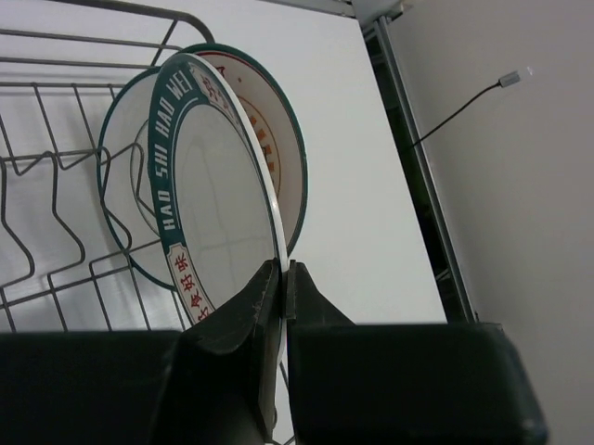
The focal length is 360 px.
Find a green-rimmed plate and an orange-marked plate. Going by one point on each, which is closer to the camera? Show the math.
Green-rimmed plate: pixel (218, 212), depth: about 18.2 cm
Orange-marked plate: pixel (278, 148), depth: about 25.5 cm
Comparison: 18.2 < 25.5
Answer: green-rimmed plate
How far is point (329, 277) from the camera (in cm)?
51.4
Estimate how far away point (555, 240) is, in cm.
72.1
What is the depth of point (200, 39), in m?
0.44
